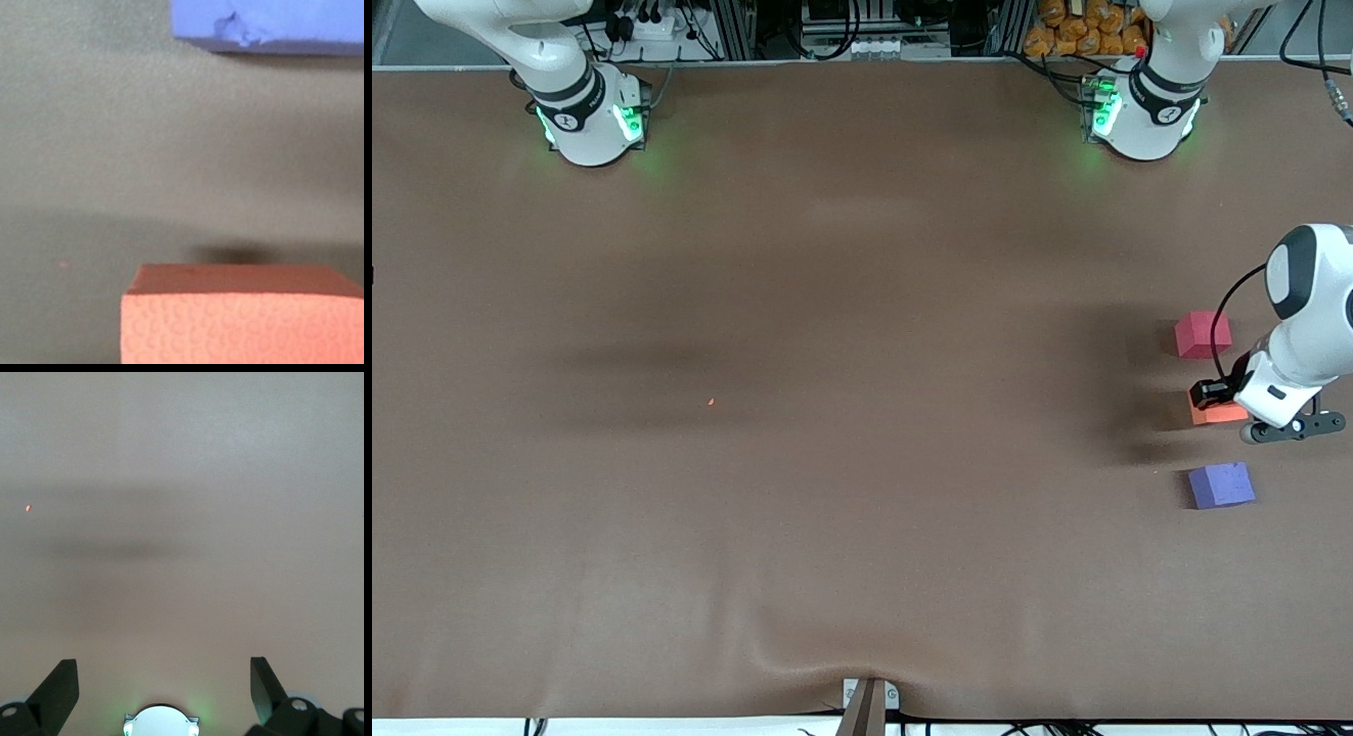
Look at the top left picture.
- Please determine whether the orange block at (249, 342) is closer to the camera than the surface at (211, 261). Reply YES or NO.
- YES
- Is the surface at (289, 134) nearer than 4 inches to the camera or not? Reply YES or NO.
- NO
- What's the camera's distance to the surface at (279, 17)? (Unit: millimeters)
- about 145 millimeters
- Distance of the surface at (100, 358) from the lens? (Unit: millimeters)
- about 234 millimeters
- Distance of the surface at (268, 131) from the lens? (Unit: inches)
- about 8.1 inches
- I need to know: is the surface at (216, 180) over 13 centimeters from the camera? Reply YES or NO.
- YES
